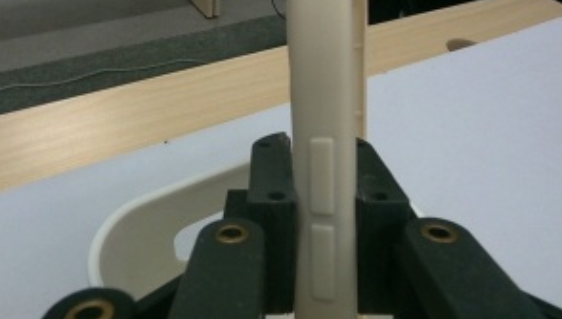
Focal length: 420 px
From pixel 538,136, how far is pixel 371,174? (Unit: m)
0.298 m

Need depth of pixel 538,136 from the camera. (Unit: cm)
32.7 cm

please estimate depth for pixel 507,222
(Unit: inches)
10.3 in

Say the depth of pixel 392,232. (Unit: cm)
8.0 cm

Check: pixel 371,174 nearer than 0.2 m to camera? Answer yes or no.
yes

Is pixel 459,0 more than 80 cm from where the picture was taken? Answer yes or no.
yes

